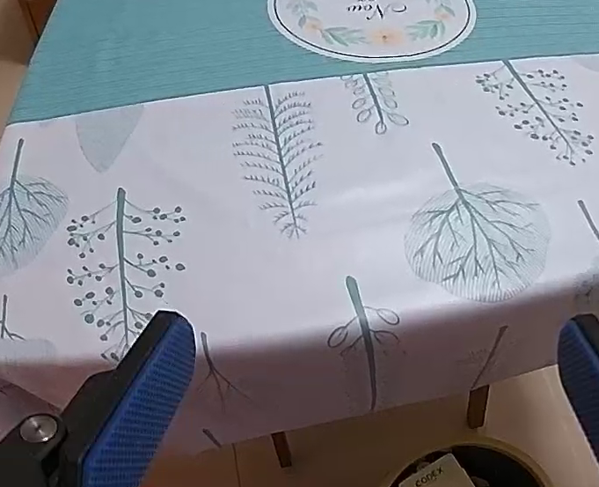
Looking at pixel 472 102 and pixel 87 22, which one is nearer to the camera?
pixel 472 102

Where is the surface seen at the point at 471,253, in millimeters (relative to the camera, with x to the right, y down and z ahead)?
(110, 8, 340)

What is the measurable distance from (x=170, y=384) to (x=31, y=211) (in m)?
0.304

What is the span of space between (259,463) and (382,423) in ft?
0.770

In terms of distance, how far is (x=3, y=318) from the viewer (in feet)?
1.037

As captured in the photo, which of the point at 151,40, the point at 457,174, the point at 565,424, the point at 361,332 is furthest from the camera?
the point at 565,424

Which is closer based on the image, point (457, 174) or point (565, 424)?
point (457, 174)

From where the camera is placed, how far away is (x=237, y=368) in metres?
0.321

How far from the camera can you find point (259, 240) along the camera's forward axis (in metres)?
0.351

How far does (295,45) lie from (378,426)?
714 millimetres

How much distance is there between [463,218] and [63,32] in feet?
1.452

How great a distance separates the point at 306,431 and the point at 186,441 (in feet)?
1.870

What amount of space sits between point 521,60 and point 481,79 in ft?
0.178

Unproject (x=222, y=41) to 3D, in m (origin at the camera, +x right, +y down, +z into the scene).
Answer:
(-0.076, -0.185, 0.480)

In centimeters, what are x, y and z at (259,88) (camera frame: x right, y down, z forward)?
(-3.5, -12.7, 43.9)

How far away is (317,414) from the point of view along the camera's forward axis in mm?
414

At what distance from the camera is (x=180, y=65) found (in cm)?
46.2

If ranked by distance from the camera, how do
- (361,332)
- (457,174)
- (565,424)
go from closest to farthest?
(361,332) < (457,174) < (565,424)

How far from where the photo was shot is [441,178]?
1.233 feet

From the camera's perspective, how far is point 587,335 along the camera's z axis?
105 mm

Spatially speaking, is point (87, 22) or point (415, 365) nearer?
point (415, 365)

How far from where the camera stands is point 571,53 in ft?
1.492

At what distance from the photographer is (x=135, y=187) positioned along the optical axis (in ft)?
1.238
